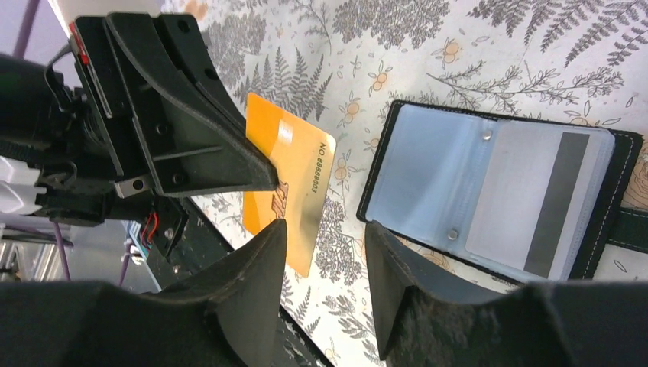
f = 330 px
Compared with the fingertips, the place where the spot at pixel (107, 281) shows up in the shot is lower.
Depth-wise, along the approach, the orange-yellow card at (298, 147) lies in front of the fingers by 2.4 centimeters.
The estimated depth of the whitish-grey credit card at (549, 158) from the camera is 19.5 centimeters.
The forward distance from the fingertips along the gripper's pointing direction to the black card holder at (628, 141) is 5.4 centimeters.
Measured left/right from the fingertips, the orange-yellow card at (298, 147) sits 1.2 centimeters left.
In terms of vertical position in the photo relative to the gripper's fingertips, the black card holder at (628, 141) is further up.
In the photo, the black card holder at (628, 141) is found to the right of the gripper.
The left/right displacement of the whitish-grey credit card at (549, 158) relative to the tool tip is 13.3 centimeters right.
